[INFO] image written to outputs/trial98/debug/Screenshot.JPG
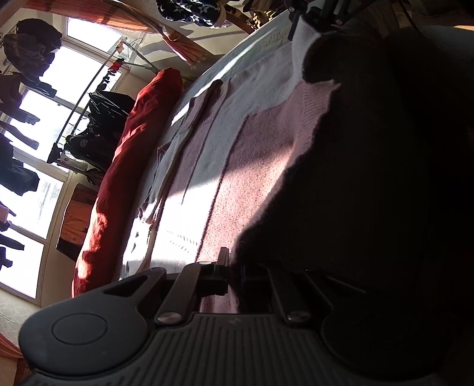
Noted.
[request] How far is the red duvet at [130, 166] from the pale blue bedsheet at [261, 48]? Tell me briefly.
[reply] Somewhere around 64.6 cm.
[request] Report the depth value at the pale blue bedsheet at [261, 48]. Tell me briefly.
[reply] Depth: 39.5 cm.
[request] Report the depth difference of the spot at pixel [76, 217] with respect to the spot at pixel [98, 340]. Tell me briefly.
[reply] 148.2 cm more distance.
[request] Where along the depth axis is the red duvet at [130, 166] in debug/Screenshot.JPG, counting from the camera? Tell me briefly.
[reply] The camera is 79.6 cm from the red duvet at [130, 166] in debug/Screenshot.JPG.
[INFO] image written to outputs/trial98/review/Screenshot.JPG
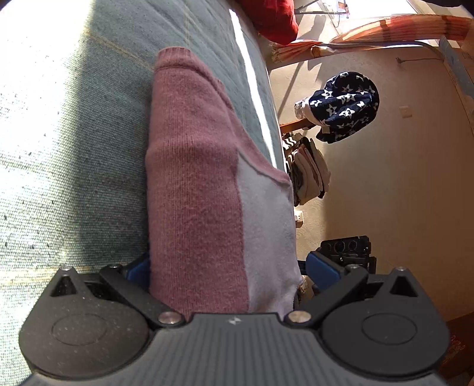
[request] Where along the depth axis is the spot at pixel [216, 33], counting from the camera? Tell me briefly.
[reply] 29.6 cm from the camera.
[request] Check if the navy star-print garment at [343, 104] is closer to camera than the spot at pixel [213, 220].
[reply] no
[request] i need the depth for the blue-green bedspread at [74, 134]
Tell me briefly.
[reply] Somewhere near 9.2 cm.
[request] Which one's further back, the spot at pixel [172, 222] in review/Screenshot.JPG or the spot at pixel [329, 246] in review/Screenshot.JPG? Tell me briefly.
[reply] the spot at pixel [329, 246] in review/Screenshot.JPG
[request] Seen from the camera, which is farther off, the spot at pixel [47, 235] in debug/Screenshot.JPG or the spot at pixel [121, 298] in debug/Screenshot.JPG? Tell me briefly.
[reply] The spot at pixel [47, 235] in debug/Screenshot.JPG is further away.
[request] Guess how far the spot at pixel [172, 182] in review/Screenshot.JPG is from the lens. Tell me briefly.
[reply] About 11.9 cm from the camera.
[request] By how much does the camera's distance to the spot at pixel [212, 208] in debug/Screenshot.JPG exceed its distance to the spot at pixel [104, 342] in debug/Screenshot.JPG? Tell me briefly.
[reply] The gap is 22.6 cm.
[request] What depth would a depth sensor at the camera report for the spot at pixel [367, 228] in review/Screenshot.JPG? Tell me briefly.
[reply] Approximately 127.0 cm.
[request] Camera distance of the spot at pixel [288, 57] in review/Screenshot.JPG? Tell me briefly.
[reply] 157.3 cm, roughly.
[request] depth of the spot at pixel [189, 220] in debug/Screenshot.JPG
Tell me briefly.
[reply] The depth is 31.0 cm.
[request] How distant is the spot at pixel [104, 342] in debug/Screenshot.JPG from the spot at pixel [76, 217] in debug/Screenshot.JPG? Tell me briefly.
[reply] It's about 198.2 cm.
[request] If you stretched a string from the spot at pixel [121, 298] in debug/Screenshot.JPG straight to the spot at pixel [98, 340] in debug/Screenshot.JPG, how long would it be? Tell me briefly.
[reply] ~2.3 cm
